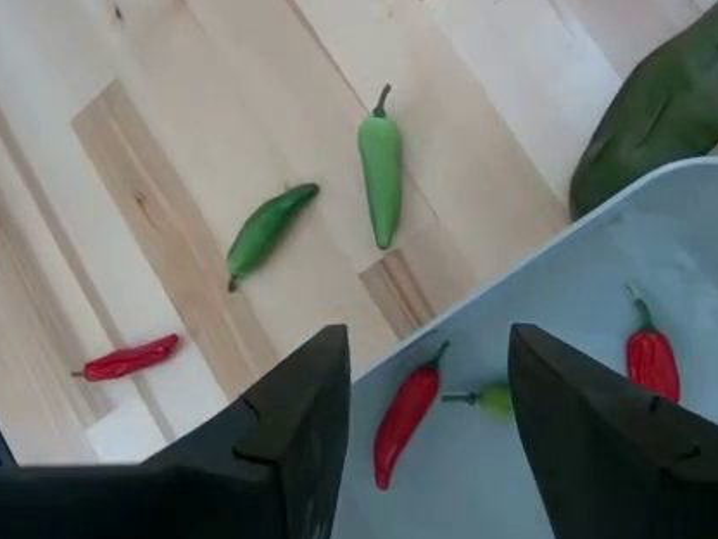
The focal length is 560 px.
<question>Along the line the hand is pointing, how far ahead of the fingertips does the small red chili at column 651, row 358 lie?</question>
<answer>8 cm from the fingertips.</answer>
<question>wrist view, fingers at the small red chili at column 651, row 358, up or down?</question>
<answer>Head down to aim at the small red chili at column 651, row 358.</answer>
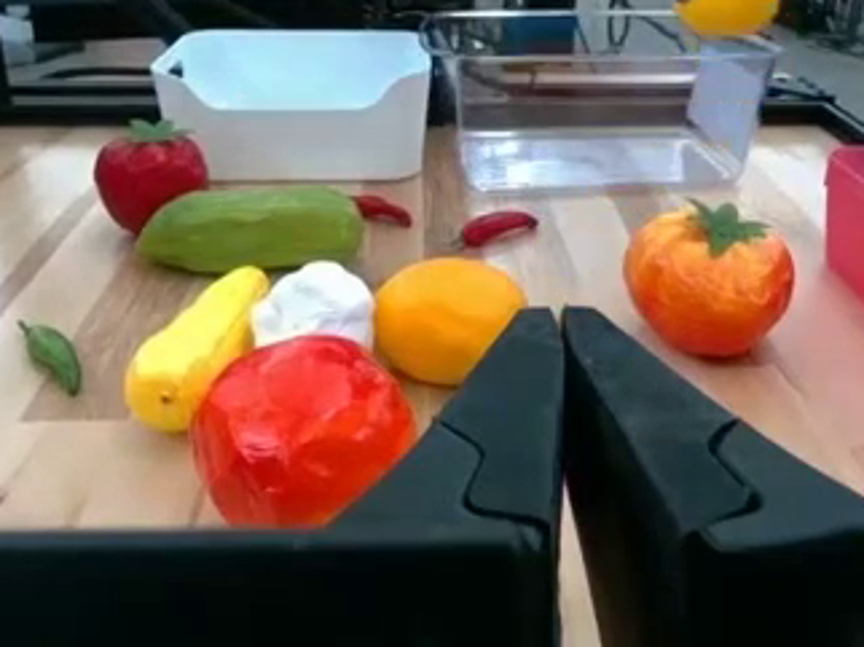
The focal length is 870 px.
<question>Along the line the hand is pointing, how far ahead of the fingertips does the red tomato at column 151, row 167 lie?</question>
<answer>38 cm from the fingertips.</answer>
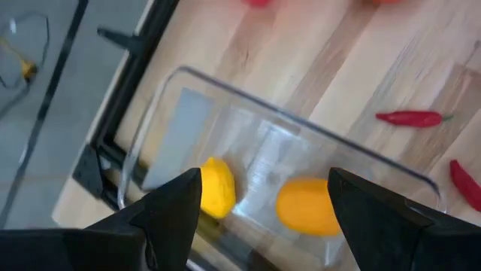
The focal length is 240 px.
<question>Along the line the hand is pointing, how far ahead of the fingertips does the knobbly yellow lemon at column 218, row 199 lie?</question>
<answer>13 cm from the fingertips.</answer>
